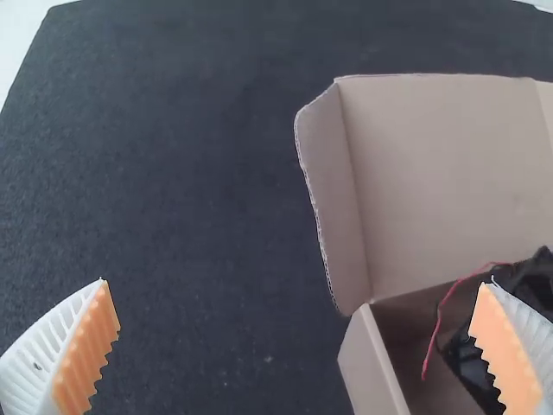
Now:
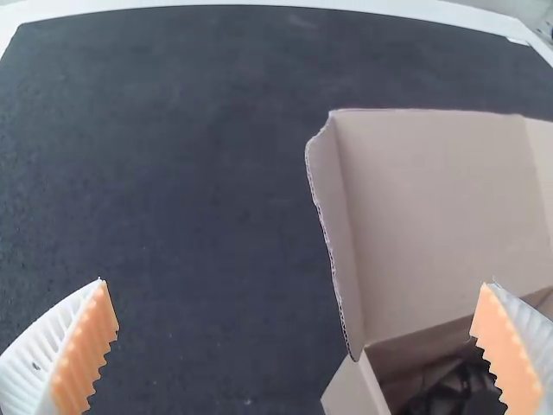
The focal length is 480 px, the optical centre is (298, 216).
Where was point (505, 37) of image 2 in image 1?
[532, 5]
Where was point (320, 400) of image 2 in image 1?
[337, 359]
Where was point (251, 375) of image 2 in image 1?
[271, 333]
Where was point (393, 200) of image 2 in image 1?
[398, 162]
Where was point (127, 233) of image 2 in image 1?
[157, 200]
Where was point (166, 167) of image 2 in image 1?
[195, 136]
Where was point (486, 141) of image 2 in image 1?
[494, 105]
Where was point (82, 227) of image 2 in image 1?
[114, 197]
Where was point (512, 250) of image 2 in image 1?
[522, 212]
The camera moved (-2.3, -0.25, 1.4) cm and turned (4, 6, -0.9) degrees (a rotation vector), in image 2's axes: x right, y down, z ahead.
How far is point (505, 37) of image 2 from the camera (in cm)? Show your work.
Match in image 1: (532, 5)
Lens distortion: too large to triangulate
Depth: about 88.7 cm
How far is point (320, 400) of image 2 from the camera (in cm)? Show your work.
Match in image 1: (337, 359)
Lens distortion: too large to triangulate
Depth: about 30.8 cm
